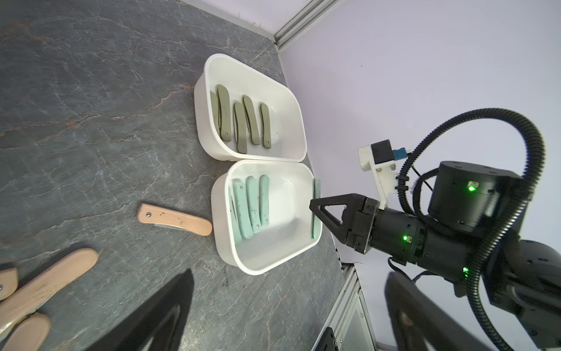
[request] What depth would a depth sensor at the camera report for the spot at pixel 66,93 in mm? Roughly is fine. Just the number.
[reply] 220
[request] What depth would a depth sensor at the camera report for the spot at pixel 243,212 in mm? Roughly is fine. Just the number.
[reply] 361
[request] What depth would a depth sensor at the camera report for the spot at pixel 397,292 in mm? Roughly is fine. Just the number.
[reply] 85
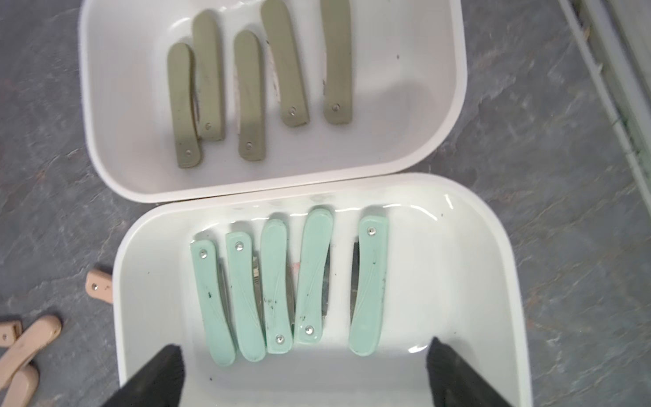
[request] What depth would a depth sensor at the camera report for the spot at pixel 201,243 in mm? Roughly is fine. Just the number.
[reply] 242
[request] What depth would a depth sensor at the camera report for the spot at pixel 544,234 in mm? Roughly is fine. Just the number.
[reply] 223
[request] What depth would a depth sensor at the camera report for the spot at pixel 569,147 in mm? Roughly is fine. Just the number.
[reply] 221
